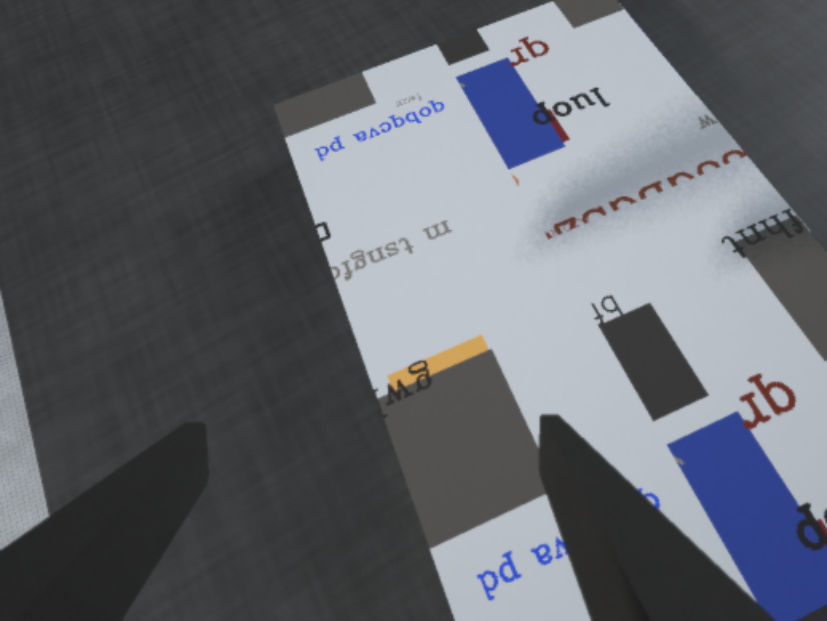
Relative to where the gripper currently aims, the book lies 7.1 cm to the right and 0.9 cm up.
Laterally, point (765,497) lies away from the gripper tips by 10.9 cm to the right.
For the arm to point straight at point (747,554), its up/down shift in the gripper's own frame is 5.1 cm down.
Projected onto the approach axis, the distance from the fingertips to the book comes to 7.6 cm.
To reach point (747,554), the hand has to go right.
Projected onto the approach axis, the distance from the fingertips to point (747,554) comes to 3.2 cm.
